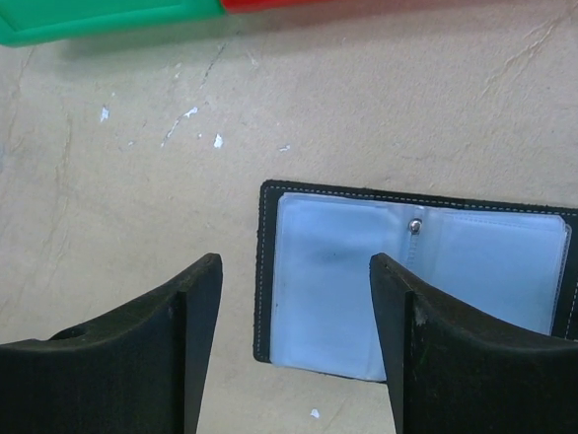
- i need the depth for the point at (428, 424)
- The depth is 3.3 inches.
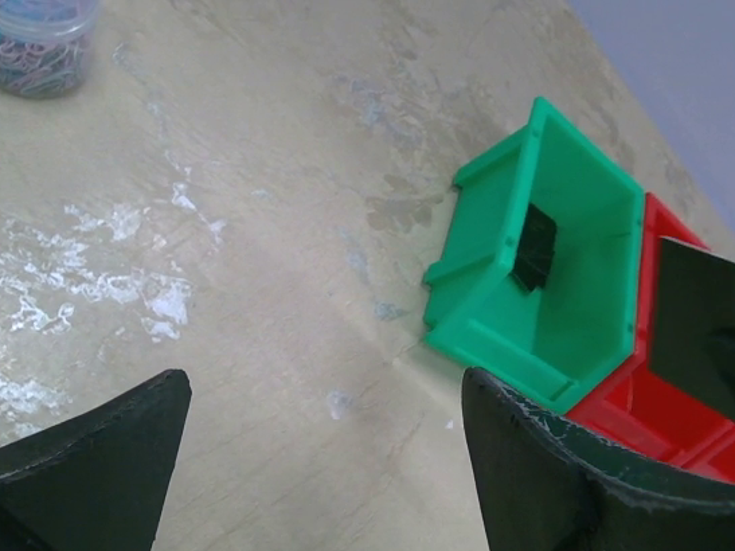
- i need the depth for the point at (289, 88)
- The depth is 13.8 inches.
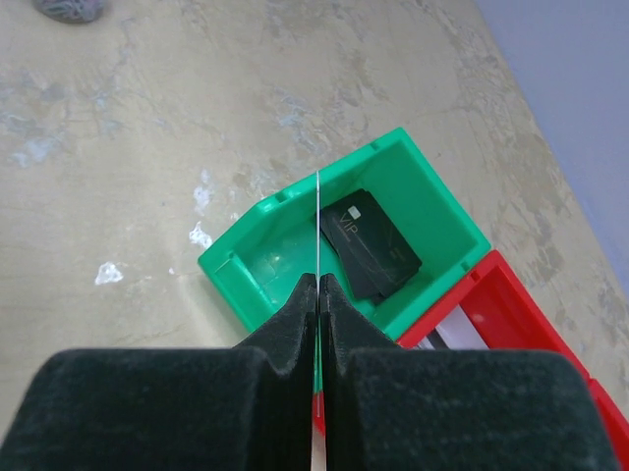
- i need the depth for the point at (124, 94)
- The depth is 12.6 inches.
